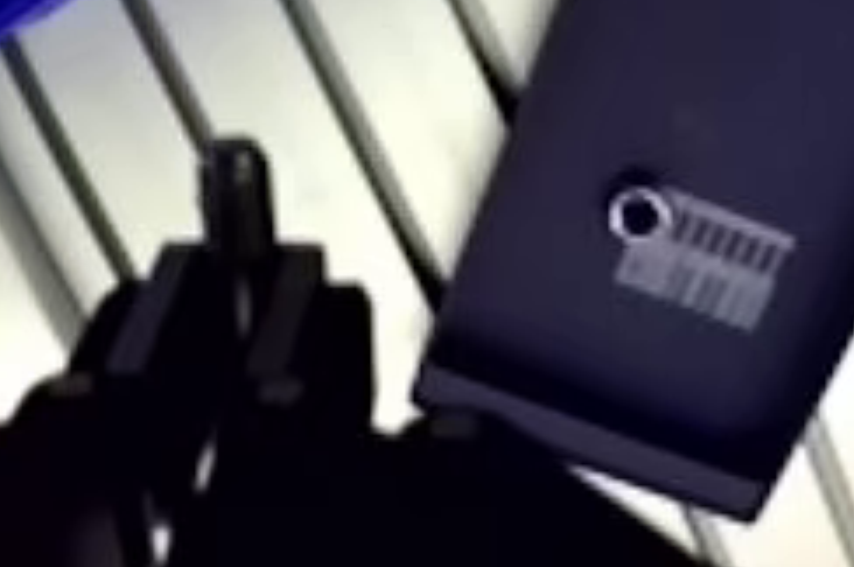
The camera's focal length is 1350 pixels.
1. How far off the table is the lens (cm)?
41.7 cm
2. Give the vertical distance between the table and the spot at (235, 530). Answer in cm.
32.3 cm
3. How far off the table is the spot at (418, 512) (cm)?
31.1 cm
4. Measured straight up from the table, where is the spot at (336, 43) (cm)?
0.0 cm
